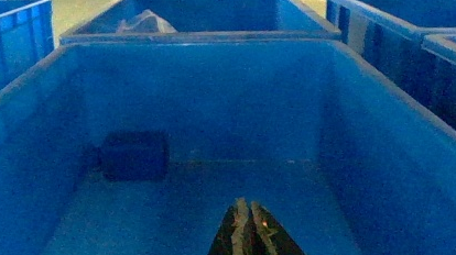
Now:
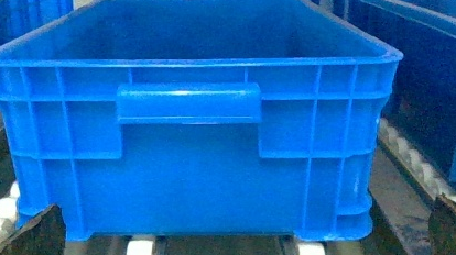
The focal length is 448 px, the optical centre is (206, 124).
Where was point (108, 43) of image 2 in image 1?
[79, 105]
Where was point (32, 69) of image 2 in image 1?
out of view
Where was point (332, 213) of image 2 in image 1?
out of view
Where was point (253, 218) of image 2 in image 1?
out of view
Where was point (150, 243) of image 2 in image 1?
out of view
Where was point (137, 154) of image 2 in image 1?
out of view
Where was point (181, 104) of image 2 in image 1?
out of view
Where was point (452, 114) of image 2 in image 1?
out of view
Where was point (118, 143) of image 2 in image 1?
out of view
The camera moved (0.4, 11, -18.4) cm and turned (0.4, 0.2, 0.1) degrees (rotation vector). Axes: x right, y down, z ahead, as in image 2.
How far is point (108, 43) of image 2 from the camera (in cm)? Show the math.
Same point in image 1: (79, 105)
Lens distortion: small
Without the rotation = (79, 105) rotated by (-0.4, -0.2, -0.1) degrees = (77, 108)
Disparity in y = 108 − 43 = 65 px
Pixels from centre = 108 − 124 = -16 px
Depth = (focal length × move down − pixels from centre × move ahead) ÷ disparity = (448 × 11 − (-16) × (-18.4)) ÷ 65 = (4928 − 294.4) ÷ 65 = 4633.6 ÷ 65 = 71.3 cm
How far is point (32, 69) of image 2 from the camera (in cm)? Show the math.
Same point in image 1: out of view, so can't triangulate
Depth by eye ≈ 31.8 cm
